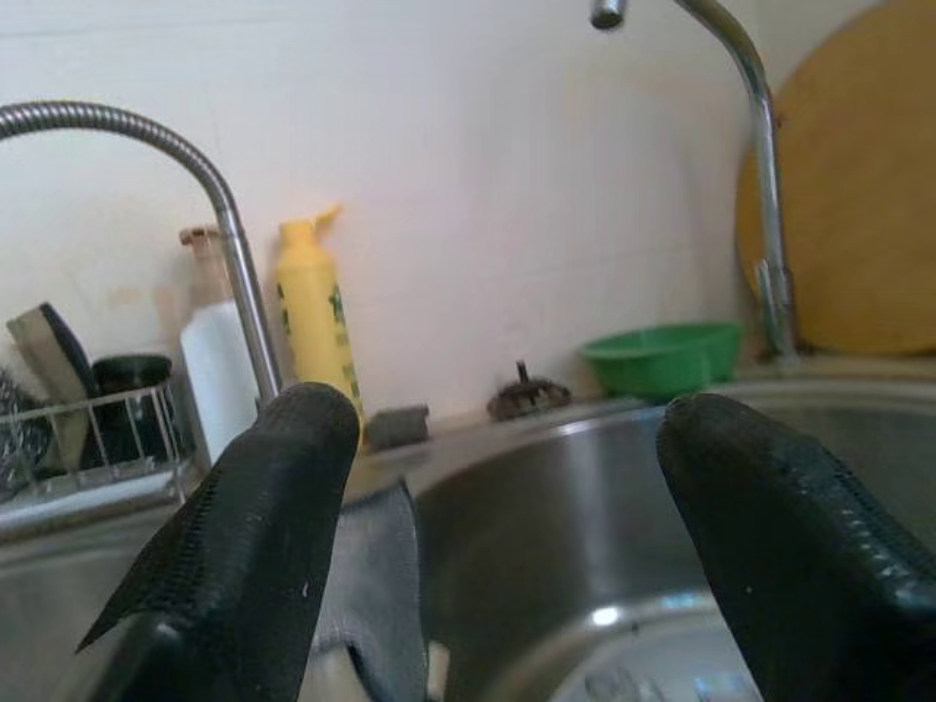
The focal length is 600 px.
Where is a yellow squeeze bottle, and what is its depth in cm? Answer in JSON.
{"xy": [316, 302], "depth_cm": 48.2}
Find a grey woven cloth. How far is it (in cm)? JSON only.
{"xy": [372, 584], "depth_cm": 31.2}
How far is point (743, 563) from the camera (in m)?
0.078
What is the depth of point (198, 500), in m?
0.066
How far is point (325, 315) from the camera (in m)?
0.485
